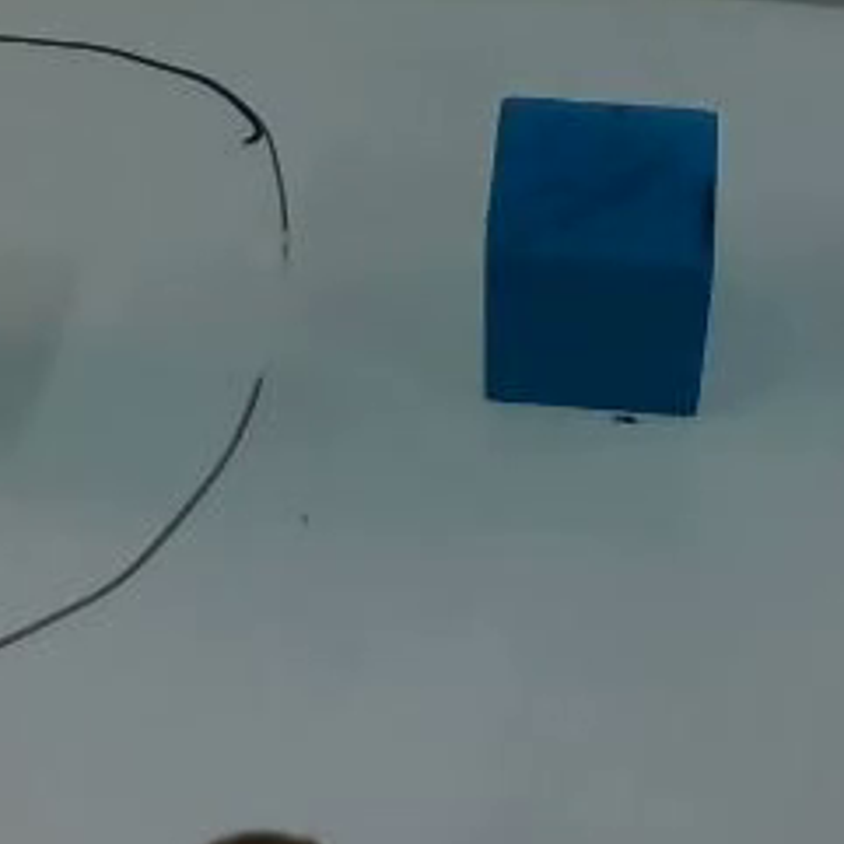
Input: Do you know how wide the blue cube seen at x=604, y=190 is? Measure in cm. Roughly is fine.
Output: 5
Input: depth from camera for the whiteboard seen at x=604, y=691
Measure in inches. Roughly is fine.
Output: 17
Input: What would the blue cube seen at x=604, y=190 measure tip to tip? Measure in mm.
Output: 68
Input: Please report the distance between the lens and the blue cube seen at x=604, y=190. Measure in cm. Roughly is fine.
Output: 45
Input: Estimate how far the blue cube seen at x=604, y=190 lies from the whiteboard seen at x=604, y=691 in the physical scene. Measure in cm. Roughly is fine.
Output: 11
